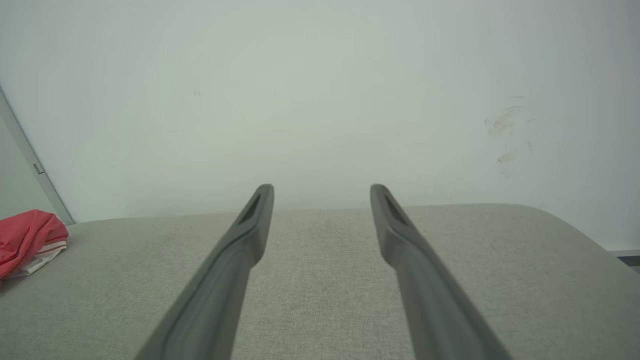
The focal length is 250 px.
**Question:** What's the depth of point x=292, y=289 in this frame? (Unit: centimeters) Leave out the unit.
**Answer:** 30.1

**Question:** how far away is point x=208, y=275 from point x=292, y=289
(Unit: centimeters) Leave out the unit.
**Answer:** 25.9

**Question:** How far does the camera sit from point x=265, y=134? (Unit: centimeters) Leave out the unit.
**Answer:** 64.0

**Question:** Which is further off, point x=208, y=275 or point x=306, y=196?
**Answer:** point x=306, y=196

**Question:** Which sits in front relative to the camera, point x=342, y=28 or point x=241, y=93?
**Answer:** point x=342, y=28

